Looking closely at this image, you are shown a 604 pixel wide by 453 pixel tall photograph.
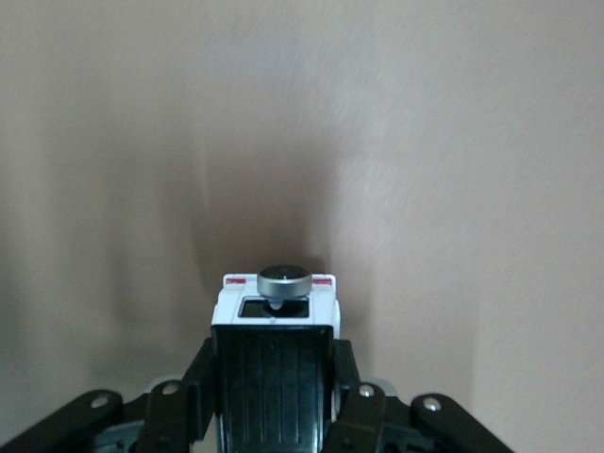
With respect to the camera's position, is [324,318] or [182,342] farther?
[182,342]

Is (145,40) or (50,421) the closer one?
(50,421)

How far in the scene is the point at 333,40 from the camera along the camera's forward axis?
0.160m

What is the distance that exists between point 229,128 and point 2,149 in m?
0.102

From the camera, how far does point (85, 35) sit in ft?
0.511

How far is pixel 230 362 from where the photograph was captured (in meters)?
0.133

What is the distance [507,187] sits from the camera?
0.574 ft

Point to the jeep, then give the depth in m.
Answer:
(276, 344), 0.134 m

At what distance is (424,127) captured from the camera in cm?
16.8

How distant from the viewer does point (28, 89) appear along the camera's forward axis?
15.8 cm

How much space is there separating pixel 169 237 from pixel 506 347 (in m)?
0.180

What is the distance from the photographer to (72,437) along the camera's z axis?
0.311 feet

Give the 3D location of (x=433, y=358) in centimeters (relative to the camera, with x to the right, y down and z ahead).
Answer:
(6.7, 6.7, 18.8)

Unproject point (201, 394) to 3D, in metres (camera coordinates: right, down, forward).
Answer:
(-0.035, 0.057, 0.125)

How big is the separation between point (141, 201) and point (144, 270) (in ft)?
0.108

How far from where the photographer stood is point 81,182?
0.166m

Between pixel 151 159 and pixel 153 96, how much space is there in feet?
0.090

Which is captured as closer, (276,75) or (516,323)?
(276,75)
